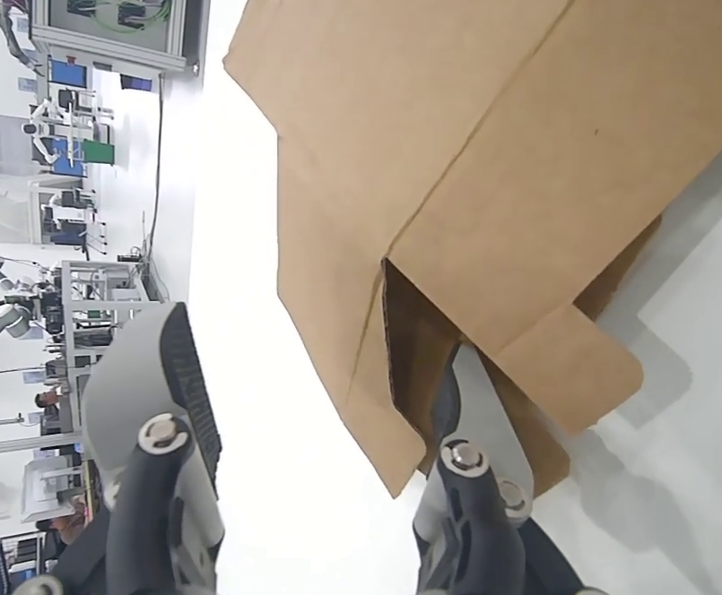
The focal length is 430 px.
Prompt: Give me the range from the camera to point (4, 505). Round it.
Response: approx. 5.3 m

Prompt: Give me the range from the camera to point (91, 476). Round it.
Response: approx. 3.3 m

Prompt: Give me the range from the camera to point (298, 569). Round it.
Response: approx. 0.3 m

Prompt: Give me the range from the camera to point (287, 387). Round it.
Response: approx. 0.3 m

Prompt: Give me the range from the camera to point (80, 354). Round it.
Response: approx. 3.3 m

